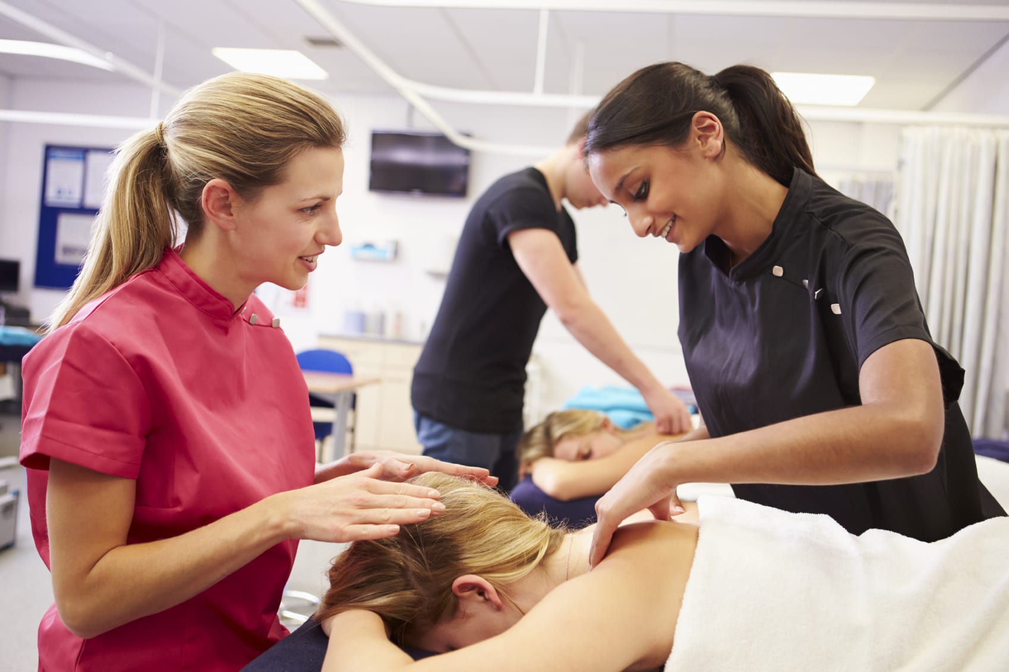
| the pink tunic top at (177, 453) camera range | 123.3 centimetres. |
